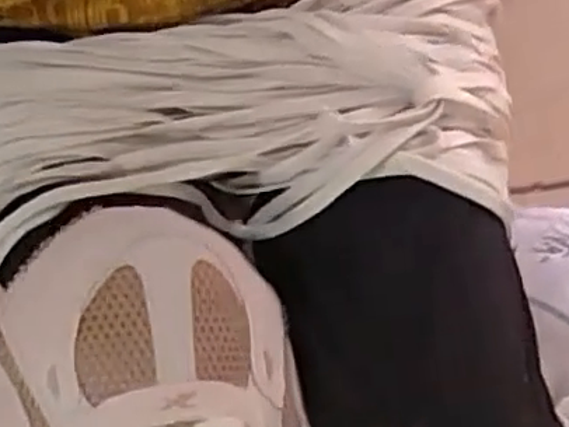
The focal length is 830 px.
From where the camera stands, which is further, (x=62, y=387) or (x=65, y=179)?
(x=65, y=179)

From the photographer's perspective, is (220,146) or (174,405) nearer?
(174,405)

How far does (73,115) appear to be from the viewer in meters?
0.379

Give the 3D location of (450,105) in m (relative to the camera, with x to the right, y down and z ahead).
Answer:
(0.075, -0.049, 0.381)

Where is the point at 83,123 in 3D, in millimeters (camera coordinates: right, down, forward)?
(-93, -41, 378)

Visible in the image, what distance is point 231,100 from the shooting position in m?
0.382

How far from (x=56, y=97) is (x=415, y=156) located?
0.166m

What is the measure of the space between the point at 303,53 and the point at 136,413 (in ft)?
0.580

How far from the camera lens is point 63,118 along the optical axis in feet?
1.242

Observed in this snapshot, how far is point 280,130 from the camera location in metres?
0.382

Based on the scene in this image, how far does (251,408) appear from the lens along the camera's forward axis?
0.328 m

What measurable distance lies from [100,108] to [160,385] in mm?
137

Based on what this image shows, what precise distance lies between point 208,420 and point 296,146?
13.3 centimetres

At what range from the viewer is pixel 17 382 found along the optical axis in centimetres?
31.6

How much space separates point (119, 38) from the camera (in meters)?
0.388

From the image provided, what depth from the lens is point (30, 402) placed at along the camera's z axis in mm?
313

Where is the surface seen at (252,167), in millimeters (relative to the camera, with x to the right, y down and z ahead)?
(-15, -22, 387)

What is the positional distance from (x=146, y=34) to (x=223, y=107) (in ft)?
0.169

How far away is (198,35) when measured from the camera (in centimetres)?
38.4

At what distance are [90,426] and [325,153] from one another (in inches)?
6.23

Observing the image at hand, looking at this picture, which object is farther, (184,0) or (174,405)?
(184,0)
